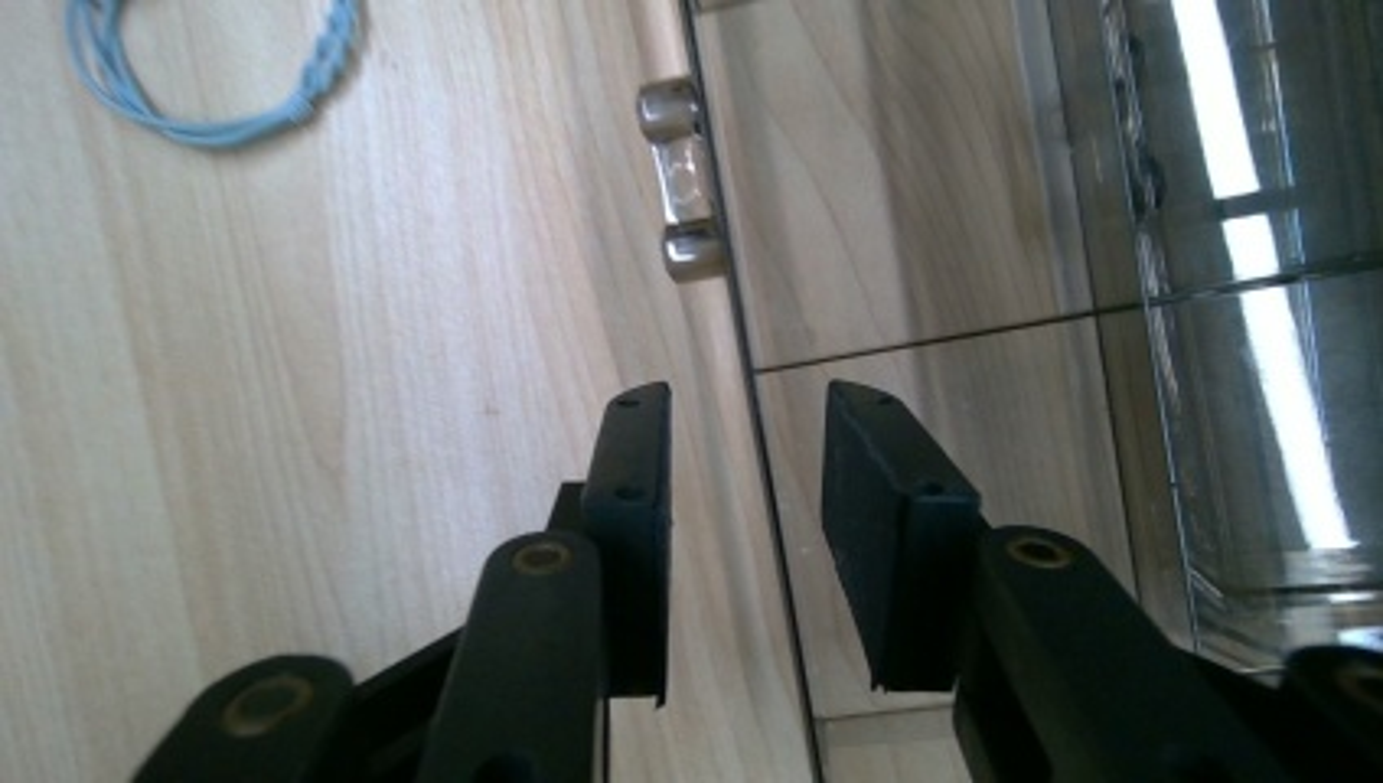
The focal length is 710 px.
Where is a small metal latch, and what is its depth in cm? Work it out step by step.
Position in the image: (670, 102)
Opposite edges: (665, 84), (700, 279)
Apparent size = sqrt((700 - 665)**2 + (279 - 84)**2) = 198 px
Real size ~ 3.5 cm
Distance from the camera = focal length * real size / apparent size = 710 * 3.5 / 198 = 12.6 cm
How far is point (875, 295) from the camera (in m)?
0.165
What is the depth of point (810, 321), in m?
0.165
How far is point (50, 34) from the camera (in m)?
0.156
